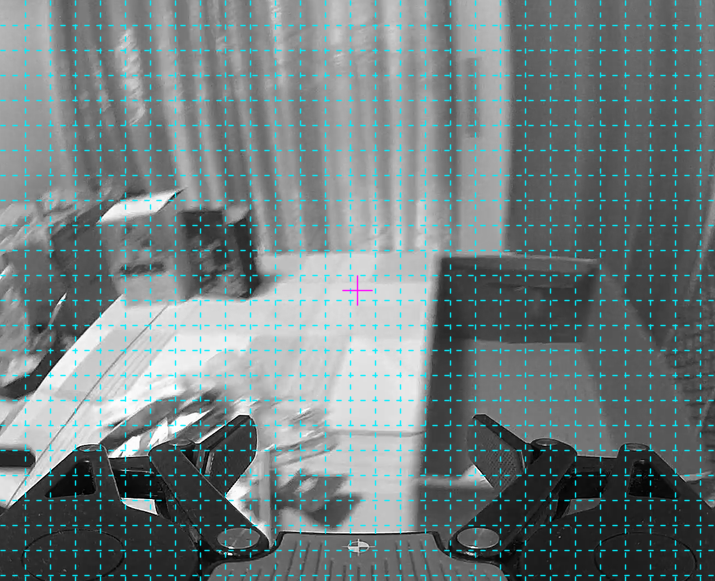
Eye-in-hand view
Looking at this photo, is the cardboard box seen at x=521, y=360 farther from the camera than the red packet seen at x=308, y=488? yes
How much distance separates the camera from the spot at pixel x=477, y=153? roughly 3.5 ft
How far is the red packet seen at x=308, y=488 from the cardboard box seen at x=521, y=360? roughly 1.0 ft
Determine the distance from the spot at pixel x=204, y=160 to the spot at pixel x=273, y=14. roughly 2.2 ft
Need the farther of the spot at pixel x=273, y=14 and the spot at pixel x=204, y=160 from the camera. the spot at pixel x=204, y=160
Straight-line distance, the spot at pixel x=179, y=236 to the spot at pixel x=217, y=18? roughly 3.8 ft
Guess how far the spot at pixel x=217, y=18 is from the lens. roughly 4.1 ft
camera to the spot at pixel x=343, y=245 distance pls roughly 5.7 ft
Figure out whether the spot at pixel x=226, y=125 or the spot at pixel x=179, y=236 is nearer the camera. the spot at pixel x=179, y=236
